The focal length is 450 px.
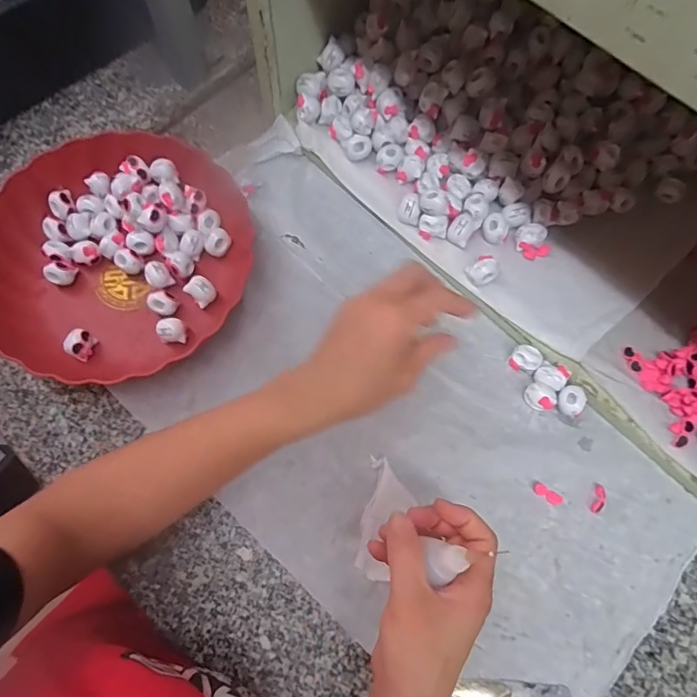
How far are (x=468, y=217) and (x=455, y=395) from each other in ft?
0.537

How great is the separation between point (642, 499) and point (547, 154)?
0.316 metres

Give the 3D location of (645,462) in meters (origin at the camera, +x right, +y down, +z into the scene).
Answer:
(0.253, 0.102, 0.390)

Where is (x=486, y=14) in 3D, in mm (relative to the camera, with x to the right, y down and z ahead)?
(122, -295, 463)

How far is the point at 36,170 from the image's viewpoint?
17.09 inches

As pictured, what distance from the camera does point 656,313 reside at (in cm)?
42.2

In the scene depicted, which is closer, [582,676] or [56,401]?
[582,676]

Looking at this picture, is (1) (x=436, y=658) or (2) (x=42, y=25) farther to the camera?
(2) (x=42, y=25)

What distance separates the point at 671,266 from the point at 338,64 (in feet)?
1.203

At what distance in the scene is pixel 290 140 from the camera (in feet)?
1.590

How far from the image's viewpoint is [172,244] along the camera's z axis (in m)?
0.433

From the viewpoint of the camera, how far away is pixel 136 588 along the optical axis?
1.083ft

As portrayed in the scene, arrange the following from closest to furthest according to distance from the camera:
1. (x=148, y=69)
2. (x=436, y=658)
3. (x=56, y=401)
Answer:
1. (x=436, y=658)
2. (x=56, y=401)
3. (x=148, y=69)

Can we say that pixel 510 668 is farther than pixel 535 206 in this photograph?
No

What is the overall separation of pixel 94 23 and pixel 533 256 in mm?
503

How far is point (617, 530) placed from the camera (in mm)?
367

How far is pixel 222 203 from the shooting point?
44.6 centimetres

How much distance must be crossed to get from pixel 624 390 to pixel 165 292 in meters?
0.411

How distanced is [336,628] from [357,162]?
428 millimetres

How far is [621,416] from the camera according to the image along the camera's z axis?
0.393 metres

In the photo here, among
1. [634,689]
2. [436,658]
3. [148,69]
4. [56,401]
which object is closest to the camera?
[436,658]

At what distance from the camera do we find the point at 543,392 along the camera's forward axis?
391 mm

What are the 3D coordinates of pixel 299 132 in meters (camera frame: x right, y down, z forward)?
(-0.052, -0.210, 0.485)
